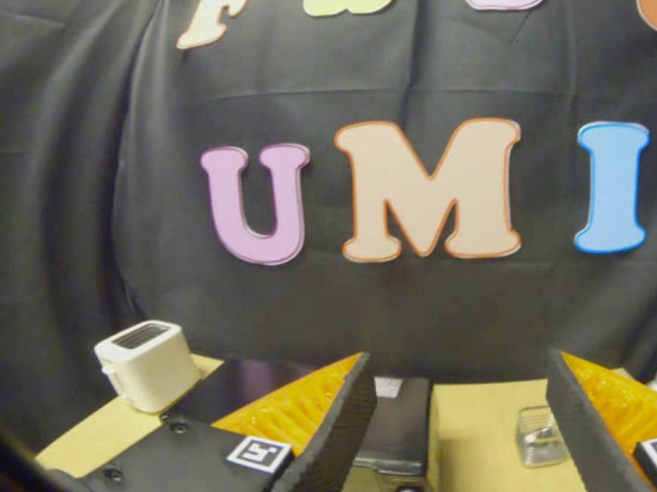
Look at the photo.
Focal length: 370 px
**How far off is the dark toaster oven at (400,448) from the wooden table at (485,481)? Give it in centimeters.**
25.6

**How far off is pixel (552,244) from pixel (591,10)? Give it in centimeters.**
61.8

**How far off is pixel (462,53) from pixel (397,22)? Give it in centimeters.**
16.7

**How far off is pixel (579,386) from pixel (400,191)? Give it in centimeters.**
65.2

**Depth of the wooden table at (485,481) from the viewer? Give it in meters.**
0.457

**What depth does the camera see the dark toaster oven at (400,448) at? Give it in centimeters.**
35.9

